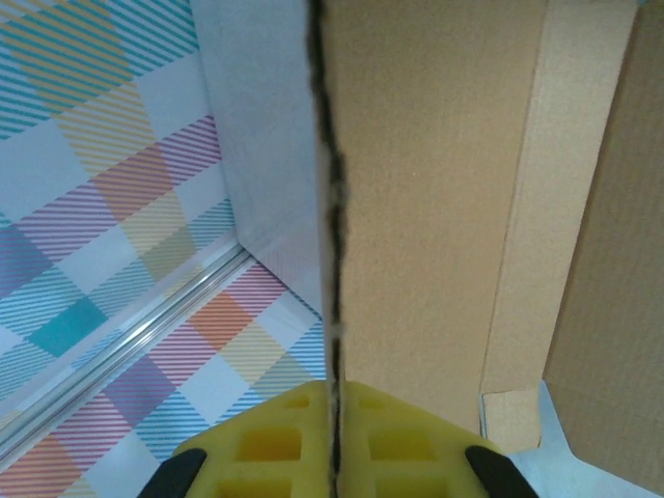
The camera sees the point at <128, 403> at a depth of 66.7 cm.
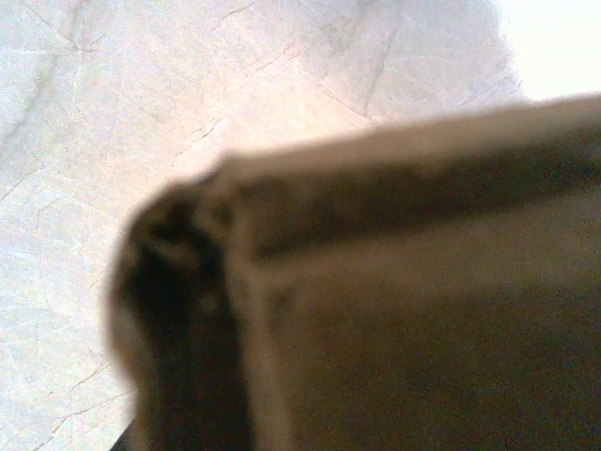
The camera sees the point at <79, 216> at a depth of 18.3 cm.
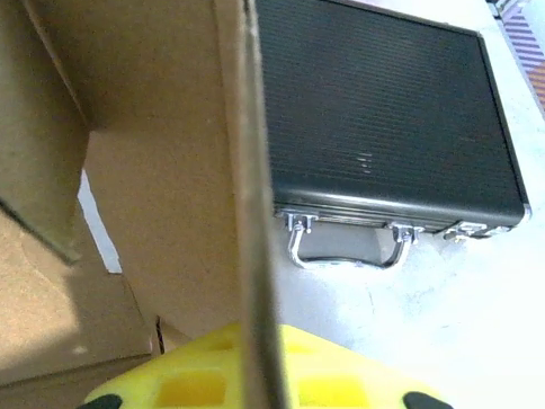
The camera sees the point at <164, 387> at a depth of 7.0 cm.
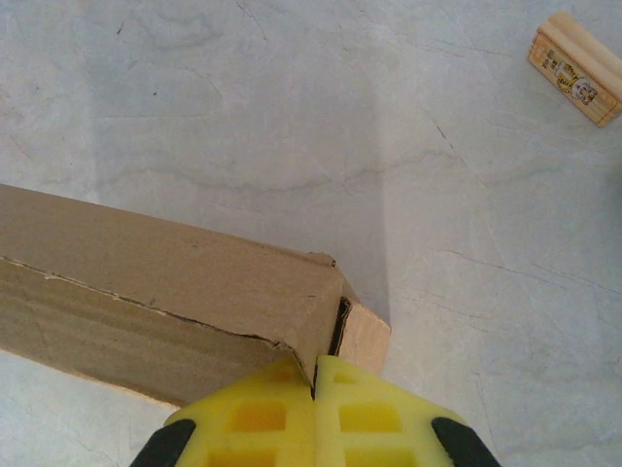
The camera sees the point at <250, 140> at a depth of 27.5 cm.
